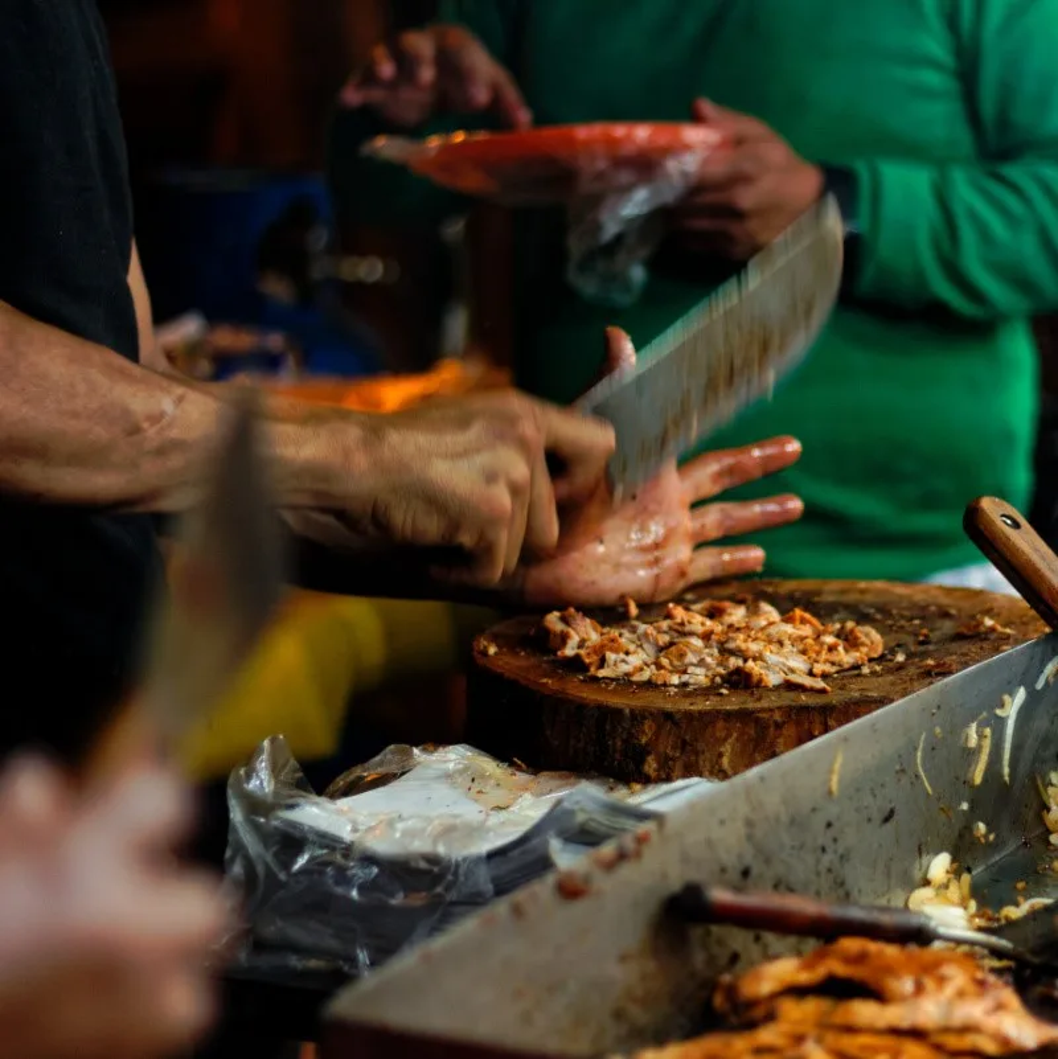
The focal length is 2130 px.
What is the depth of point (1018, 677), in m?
1.428
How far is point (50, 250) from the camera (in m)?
1.501
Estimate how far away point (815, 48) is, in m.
2.034
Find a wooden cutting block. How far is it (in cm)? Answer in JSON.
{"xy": [709, 719], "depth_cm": 140.8}
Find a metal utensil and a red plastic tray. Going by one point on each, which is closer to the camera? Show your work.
Metal utensil: pixel (217, 583), depth ≈ 100.0 cm
Red plastic tray: pixel (561, 159), depth ≈ 174.1 cm
Compare the depths: 100.0 < 174.1
Closer to the camera: metal utensil
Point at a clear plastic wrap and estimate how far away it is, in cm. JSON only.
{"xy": [402, 848], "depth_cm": 126.7}
